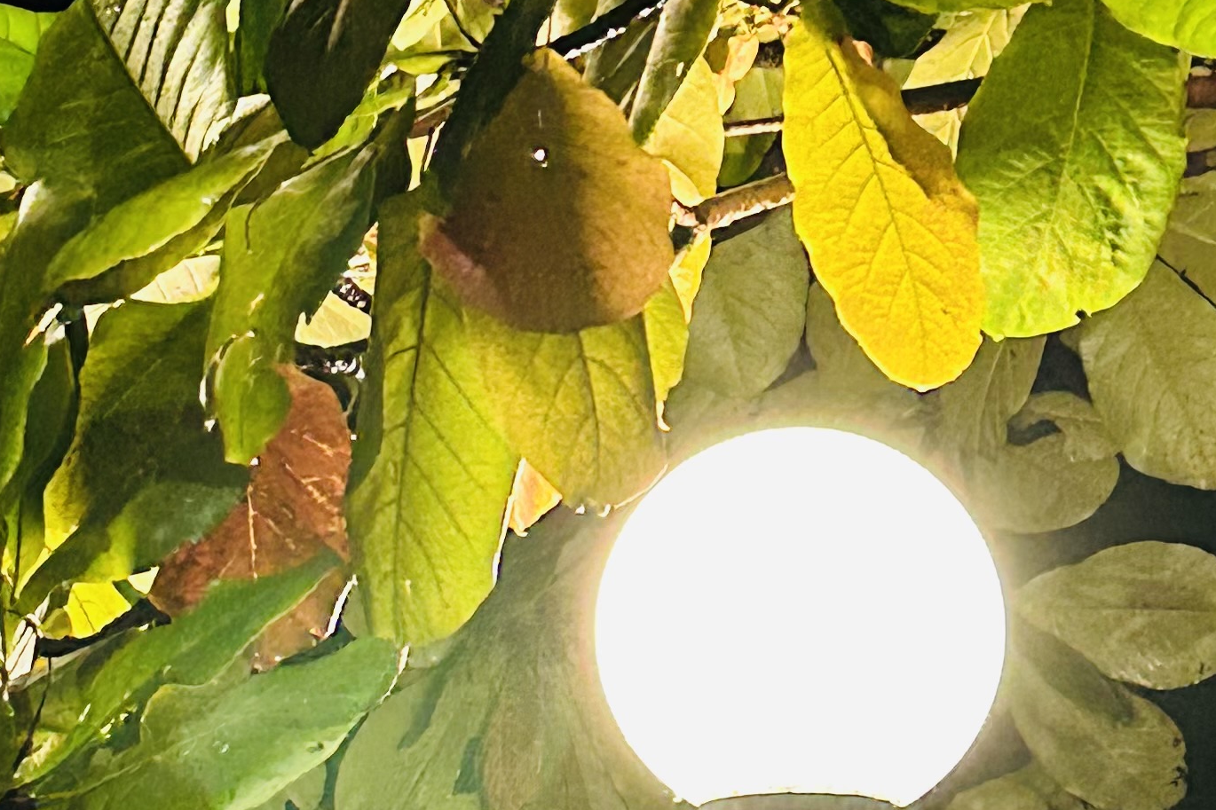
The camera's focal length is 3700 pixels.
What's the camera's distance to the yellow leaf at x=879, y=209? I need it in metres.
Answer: 1.80 m
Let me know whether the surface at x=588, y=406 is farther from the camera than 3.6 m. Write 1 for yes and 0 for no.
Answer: 0
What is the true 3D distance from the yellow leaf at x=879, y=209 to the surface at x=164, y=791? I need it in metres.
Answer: 0.48 m
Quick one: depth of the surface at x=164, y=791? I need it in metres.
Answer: 1.57 m
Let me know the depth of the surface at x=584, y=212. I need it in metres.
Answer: 1.55 m
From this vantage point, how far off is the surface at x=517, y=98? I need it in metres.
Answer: 1.55 m
